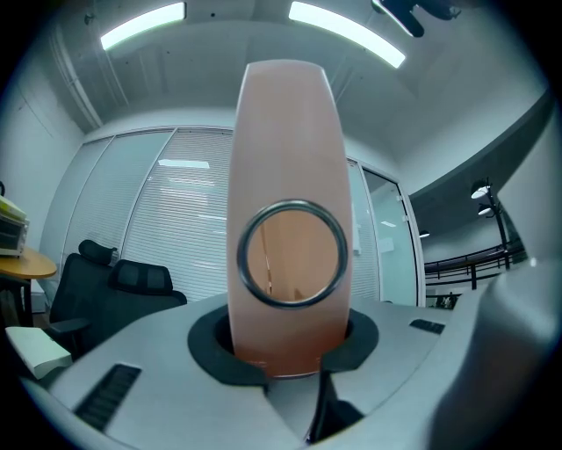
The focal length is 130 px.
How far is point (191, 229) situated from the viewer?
31.35 inches

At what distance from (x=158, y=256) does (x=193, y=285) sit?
0.318m

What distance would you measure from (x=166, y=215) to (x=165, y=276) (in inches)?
17.43

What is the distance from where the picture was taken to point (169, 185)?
2.764ft

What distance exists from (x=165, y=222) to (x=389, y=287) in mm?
2102

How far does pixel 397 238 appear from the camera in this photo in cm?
134.0

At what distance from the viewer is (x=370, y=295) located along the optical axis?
0.958 m

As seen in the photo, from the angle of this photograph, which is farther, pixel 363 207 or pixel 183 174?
pixel 363 207

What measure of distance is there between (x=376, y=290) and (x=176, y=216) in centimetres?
176.3

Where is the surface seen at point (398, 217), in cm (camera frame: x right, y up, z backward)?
(163.6, 7.8, -148.8)

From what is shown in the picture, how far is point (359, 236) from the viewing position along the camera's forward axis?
1.116 m

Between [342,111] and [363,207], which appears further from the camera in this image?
[342,111]

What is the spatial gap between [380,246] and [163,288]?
184.1 cm

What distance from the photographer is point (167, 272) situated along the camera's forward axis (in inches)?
22.99

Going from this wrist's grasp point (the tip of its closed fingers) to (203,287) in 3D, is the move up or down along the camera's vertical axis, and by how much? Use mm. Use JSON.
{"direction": "down", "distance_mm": 347}

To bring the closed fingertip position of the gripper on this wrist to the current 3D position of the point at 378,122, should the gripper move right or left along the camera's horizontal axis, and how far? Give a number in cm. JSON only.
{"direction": "right", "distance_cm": 178.7}

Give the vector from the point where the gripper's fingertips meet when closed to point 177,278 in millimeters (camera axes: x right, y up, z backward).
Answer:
(-657, -296, -570)

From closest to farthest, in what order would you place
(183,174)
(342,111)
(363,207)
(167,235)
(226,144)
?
(167,235)
(183,174)
(226,144)
(363,207)
(342,111)

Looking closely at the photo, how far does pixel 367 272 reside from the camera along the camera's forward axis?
1.021 meters

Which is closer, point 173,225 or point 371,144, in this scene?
point 173,225

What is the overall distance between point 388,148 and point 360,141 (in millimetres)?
935

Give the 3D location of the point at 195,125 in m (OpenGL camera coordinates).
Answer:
(-0.900, 1.037, -1.068)

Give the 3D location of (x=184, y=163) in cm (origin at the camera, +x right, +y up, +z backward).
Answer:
(-81.7, 50.6, -93.3)

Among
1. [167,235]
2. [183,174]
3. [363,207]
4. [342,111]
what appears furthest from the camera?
[342,111]

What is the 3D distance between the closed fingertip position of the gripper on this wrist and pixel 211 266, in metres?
0.816

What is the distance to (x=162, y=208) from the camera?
78.1 centimetres

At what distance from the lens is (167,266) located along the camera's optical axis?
26.85 inches
